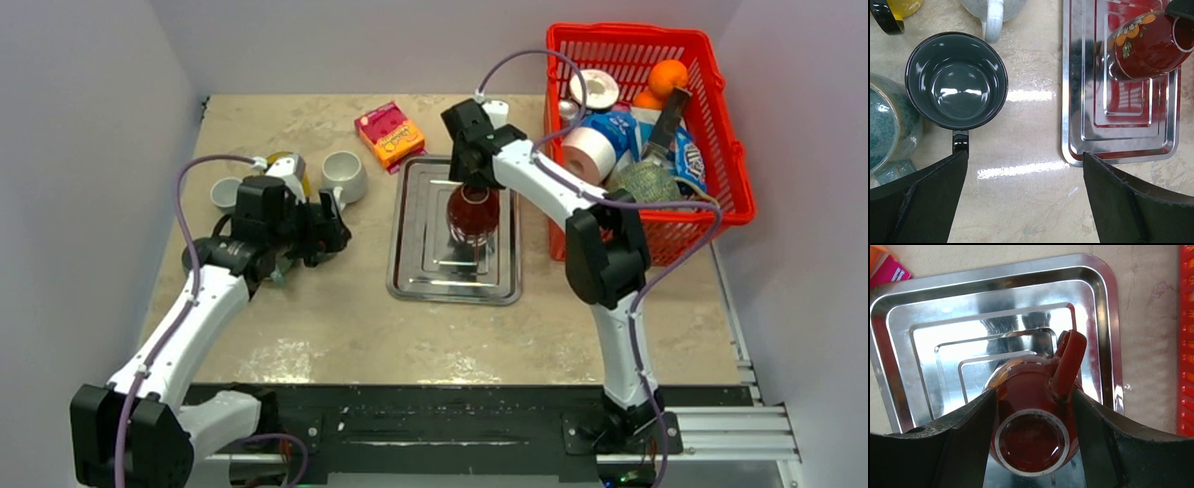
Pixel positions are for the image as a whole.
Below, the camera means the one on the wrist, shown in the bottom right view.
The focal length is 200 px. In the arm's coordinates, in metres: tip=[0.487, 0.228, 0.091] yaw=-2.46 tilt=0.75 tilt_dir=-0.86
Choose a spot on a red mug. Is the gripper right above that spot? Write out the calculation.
Red mug: pixel (1032, 417)
Where the gripper would land: (1034, 393)
Offset right in the image ≈ -0.001 m
Offset up in the image ≈ -0.014 m
Image right, in the arm's axes = (cos(yaw), sin(yaw)) = (cos(-2.46), sin(-2.46)) = (-0.777, -0.630)
Image up, in the arm's axes = (-sin(yaw), cos(yaw)) = (0.630, -0.777)
Move = offset right * image right + offset up * image up = -0.001 * (-0.777, -0.630) + (-0.014) * (0.630, -0.777) = (-0.008, 0.012) m
Target = tip + move = (0.487, 0.228) + (-0.008, 0.012) = (0.479, 0.240) m
Length of the move = sqrt((-0.008)^2 + 0.012^2) = 0.014 m
Lined up (within 0.02 m)? 0.014 < 0.02, so yes
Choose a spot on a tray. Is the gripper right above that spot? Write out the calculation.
Tray: pixel (921, 320)
Where the gripper would land: (1034, 393)
Offset right in the image ≈ -0.122 m
Offset up in the image ≈ 0.061 m
Image right, in the arm's axes = (cos(yaw), sin(yaw)) = (cos(-2.46), sin(-2.46)) = (-0.777, -0.630)
Image up, in the arm's axes = (-sin(yaw), cos(yaw)) = (0.630, -0.777)
Move = offset right * image right + offset up * image up = -0.122 * (-0.777, -0.630) + 0.061 * (0.630, -0.777) = (0.133, 0.029) m
Target = tip + move = (0.487, 0.228) + (0.133, 0.029) = (0.620, 0.257) m
Length of the move = sqrt(0.133^2 + 0.029^2) = 0.136 m
Lined up (within 0.02 m)? 0.136 >= 0.02, so no
